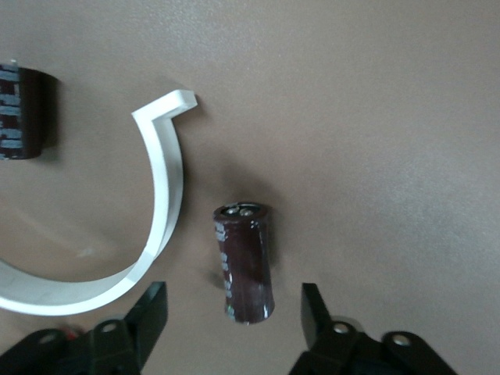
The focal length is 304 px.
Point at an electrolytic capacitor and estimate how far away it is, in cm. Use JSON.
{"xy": [244, 263], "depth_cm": 15.2}
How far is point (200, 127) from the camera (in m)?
0.16
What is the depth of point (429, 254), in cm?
17.5
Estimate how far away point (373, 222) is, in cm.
17.2
